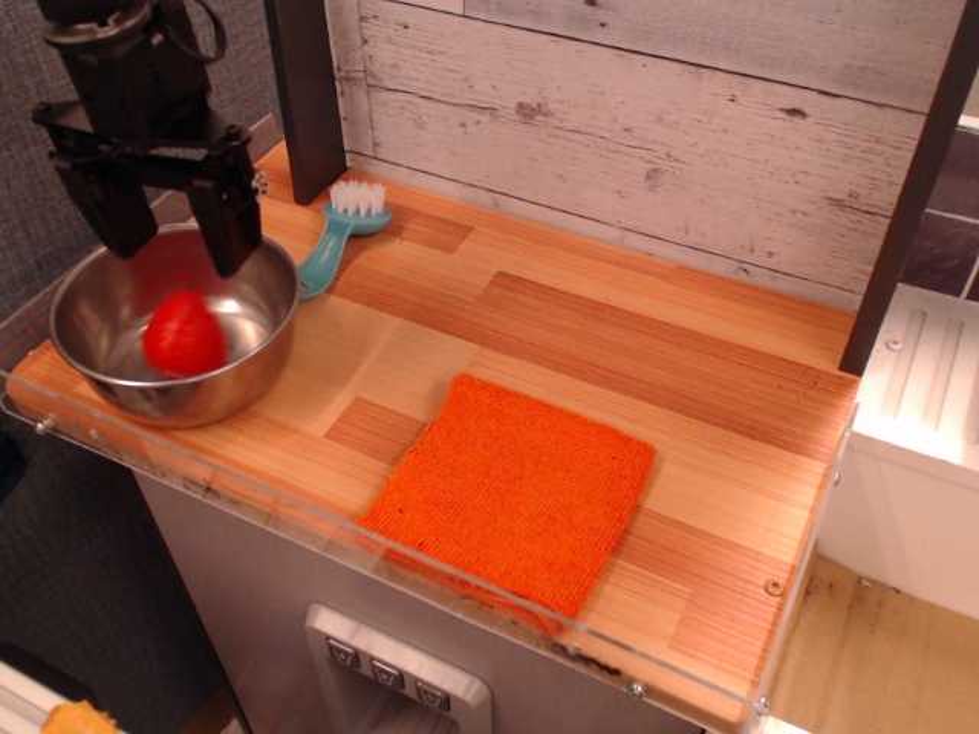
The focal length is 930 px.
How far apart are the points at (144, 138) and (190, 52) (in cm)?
4.2
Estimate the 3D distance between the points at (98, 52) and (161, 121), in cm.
3.5
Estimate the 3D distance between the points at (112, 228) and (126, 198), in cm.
1.6
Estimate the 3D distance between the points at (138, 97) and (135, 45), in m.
0.019
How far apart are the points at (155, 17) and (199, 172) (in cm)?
6.0
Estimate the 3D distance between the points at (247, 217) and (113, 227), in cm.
6.1
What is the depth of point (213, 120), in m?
0.372
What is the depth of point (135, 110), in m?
0.355
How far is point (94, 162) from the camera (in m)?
0.393
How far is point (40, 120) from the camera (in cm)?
38.4
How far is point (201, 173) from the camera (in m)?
0.371
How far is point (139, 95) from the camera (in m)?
0.353
